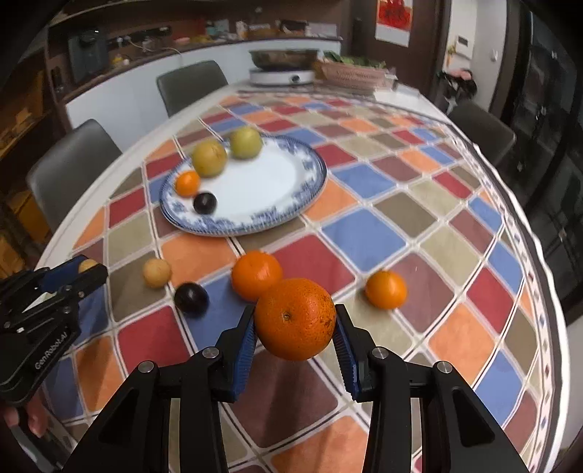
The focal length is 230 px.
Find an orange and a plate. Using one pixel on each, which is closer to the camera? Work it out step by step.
Orange: pixel (294, 317), depth ≈ 9.1 cm
Plate: pixel (259, 193), depth ≈ 25.5 cm
Comparison: 9.1 < 25.5
Closer: orange
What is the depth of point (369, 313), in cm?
17.1
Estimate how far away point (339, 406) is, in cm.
12.7
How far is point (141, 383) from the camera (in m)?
0.053
